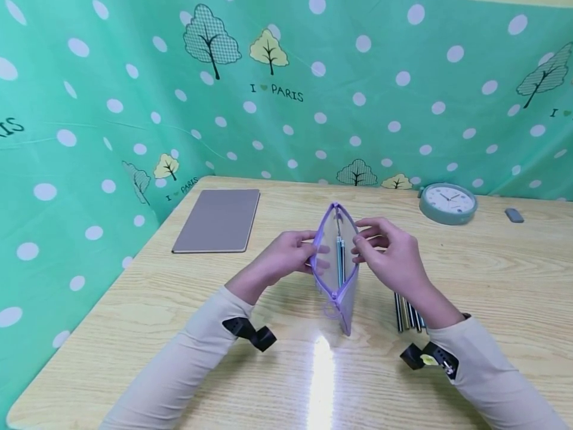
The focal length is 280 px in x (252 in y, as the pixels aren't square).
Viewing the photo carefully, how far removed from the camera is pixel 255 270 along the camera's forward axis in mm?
374

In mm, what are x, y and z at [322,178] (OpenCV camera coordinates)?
(94, -107, 726)

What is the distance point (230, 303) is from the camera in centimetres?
35.8

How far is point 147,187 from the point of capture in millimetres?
680

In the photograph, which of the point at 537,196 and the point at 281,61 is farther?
the point at 537,196

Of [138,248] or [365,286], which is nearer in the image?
[365,286]

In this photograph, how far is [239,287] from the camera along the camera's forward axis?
36.7 cm

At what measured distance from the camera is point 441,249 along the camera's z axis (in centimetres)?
53.3

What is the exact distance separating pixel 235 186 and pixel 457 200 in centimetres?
55.0

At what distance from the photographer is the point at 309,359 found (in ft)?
1.337

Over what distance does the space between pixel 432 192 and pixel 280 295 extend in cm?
43.7

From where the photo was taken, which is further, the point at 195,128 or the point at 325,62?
the point at 195,128

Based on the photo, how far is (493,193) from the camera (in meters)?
0.631

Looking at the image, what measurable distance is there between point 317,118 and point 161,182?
1.340 feet

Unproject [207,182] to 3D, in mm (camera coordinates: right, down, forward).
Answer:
(-207, -96, 780)

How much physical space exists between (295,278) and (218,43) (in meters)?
0.497

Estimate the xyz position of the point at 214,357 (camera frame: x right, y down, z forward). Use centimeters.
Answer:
(-8.4, 18.9, 35.0)

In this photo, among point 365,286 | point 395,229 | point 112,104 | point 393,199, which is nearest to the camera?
point 395,229

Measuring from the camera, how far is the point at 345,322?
0.403 m

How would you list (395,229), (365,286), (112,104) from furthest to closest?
(112,104), (365,286), (395,229)

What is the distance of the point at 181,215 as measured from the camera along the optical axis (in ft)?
2.218

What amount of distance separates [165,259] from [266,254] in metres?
0.287

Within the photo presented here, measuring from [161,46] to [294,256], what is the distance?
0.517m
